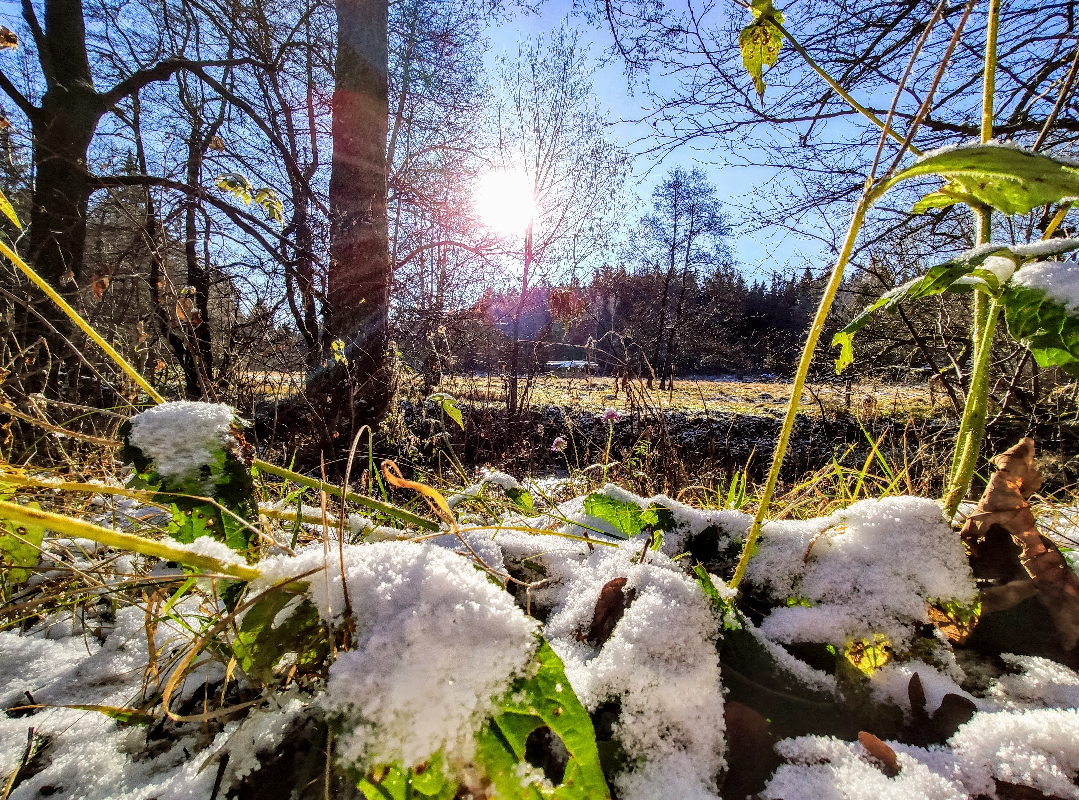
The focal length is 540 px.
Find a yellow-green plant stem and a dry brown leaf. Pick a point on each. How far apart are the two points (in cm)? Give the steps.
Yellow-green plant stem: pixel (802, 383), depth ~ 26.6 cm
Dry brown leaf: pixel (608, 611), depth ~ 27.4 cm
Gap in the image plane ~ 15.0 cm
Depth gap = 27.4 - 26.6 = 0.8 cm
Distance = sqrt(gap in the image plane**2 + depth gap**2) = sqrt(15.0**2 + 0.8**2) = 15.0 cm
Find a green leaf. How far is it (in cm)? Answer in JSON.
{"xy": [914, 291], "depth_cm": 26.4}
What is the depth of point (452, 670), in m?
0.184
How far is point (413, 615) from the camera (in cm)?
19.0
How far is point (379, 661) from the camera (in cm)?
18.2
